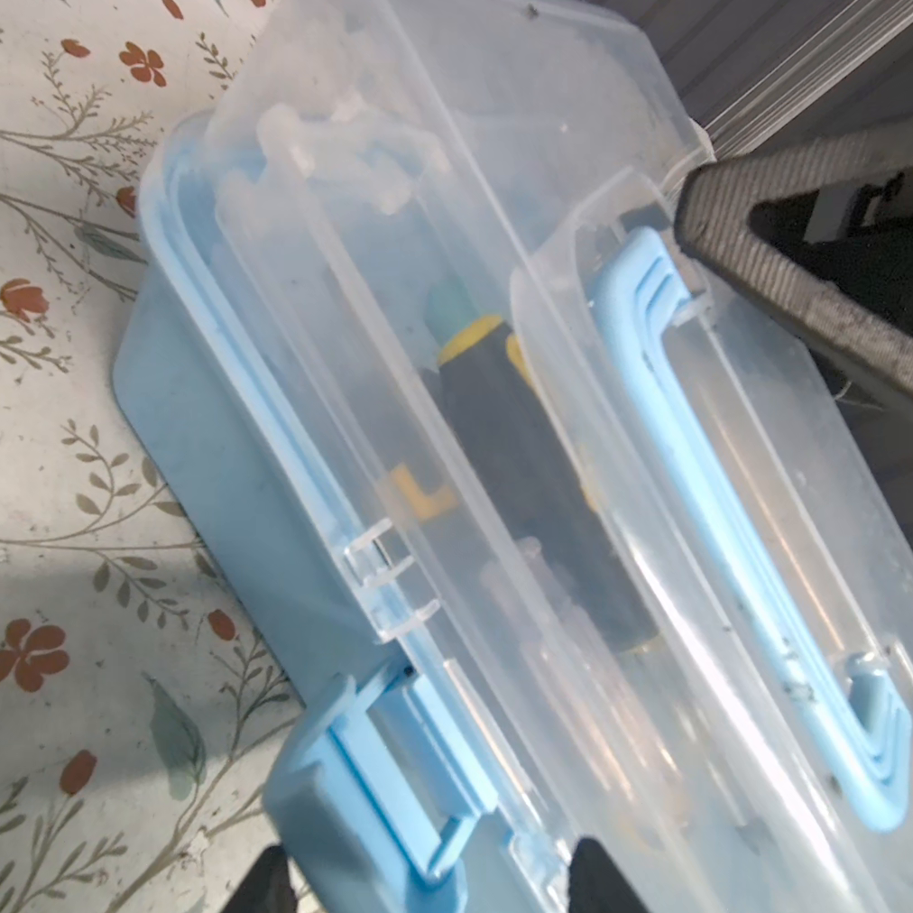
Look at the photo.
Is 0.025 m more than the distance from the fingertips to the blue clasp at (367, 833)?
Yes.
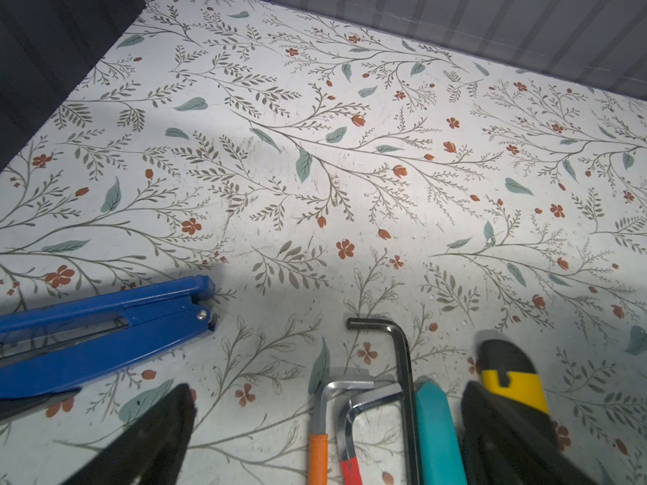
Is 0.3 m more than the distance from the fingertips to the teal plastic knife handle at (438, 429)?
Yes.
